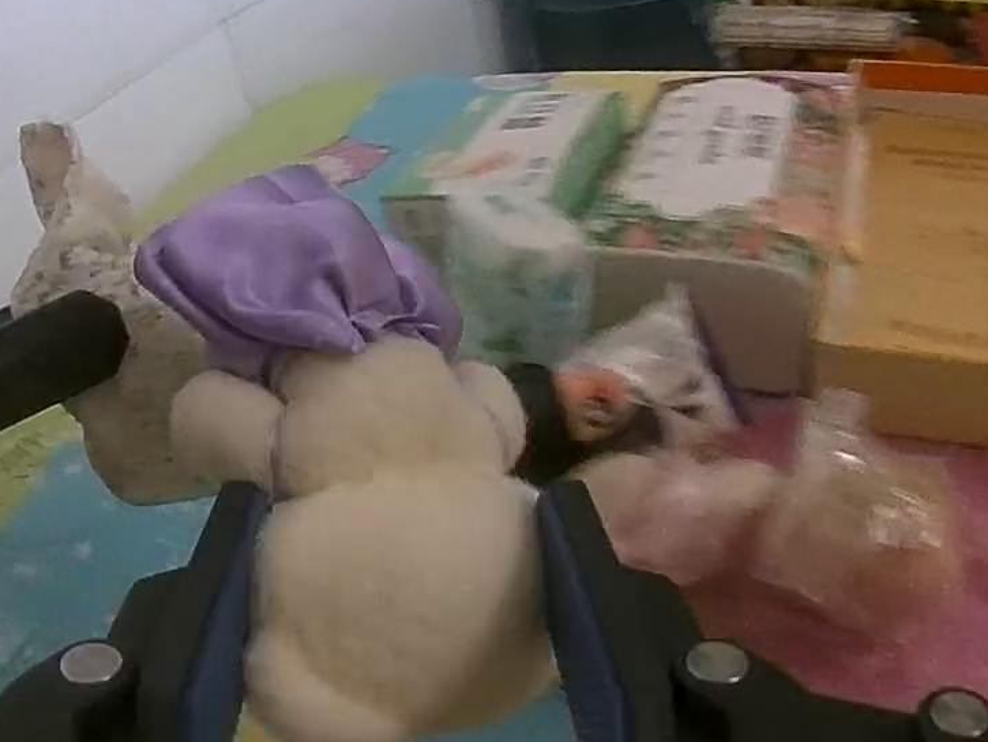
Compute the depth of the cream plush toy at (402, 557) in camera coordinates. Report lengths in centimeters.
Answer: Approximately 10.3 cm.
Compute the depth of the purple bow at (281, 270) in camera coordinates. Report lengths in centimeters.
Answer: Approximately 13.2 cm.
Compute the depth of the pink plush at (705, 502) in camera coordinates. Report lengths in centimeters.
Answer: Approximately 18.9 cm.
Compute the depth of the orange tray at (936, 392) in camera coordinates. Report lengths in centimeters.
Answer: Approximately 20.9 cm.
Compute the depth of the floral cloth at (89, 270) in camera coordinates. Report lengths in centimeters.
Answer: Approximately 17.3 cm.
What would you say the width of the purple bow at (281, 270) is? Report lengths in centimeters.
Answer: Somewhere near 4.4 cm.
